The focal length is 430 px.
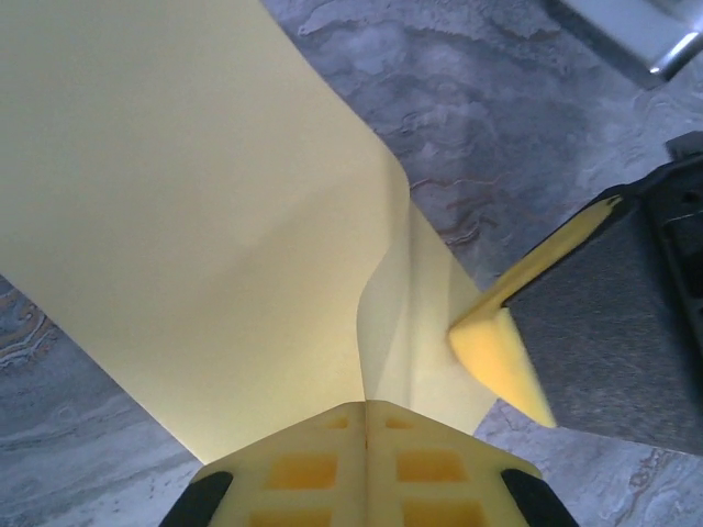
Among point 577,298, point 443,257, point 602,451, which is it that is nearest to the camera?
point 577,298

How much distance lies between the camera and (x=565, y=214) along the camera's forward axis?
176mm

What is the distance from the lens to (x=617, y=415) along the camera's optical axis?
0.334 feet

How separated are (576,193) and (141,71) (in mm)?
165

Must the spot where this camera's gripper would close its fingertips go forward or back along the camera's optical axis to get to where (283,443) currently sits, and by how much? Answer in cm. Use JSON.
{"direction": "back", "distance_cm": 2.0}

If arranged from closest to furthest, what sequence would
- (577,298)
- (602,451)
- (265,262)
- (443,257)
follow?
(577,298) → (265,262) → (443,257) → (602,451)

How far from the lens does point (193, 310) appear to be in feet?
0.371

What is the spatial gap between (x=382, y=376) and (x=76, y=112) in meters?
0.110

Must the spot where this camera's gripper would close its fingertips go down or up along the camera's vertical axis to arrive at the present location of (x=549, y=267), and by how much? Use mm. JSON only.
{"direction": "up", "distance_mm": 34}

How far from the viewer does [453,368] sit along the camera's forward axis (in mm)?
145

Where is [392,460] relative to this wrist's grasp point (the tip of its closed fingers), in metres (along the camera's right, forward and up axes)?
(0.004, -0.026, 0.004)

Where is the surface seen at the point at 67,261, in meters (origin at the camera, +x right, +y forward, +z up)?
(-0.069, 0.102, 0.001)

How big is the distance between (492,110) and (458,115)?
0.056 ft

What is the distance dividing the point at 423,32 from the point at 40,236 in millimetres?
135

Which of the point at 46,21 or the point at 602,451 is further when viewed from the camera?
the point at 602,451

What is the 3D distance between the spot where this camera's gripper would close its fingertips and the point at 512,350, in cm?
4.4

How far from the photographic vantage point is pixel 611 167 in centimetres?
19.1

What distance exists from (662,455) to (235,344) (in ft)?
0.639

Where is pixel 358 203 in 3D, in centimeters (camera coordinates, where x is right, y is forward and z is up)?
(0.1, 13.6, 1.9)

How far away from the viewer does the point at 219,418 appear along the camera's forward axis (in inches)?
4.47

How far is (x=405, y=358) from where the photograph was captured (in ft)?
0.454

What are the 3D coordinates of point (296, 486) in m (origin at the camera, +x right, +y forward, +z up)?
(-0.009, 0.066, -0.034)

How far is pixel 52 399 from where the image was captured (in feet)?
0.324

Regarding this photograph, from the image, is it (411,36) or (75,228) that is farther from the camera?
(411,36)

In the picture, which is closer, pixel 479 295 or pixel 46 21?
pixel 46 21

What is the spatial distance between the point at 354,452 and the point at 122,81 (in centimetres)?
10.7

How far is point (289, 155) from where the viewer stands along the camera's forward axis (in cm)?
12.8
